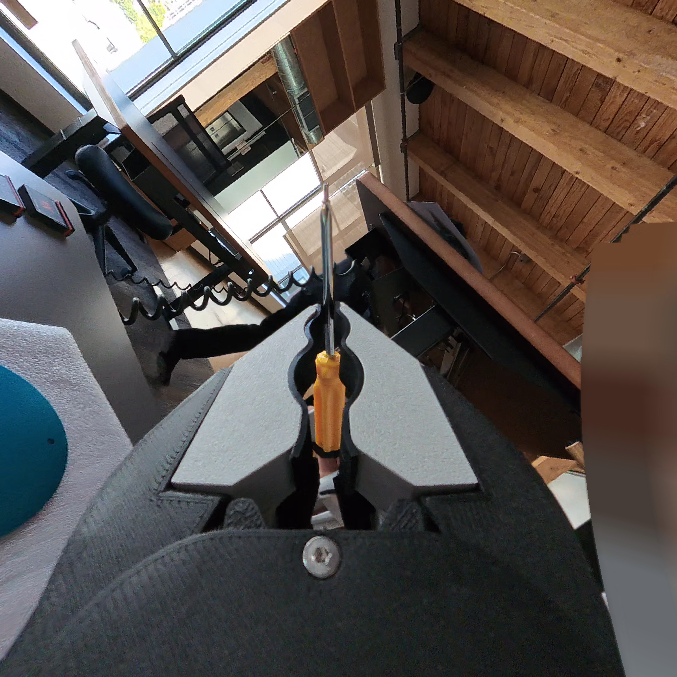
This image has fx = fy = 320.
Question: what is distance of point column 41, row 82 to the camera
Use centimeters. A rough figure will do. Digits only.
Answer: 214

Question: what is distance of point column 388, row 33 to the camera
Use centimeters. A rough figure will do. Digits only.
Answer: 316

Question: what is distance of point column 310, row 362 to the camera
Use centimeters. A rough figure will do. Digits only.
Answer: 11

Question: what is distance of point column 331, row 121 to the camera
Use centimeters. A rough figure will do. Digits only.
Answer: 333

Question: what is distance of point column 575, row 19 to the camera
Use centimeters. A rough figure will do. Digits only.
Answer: 201

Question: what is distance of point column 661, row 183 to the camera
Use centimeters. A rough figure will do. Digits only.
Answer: 230

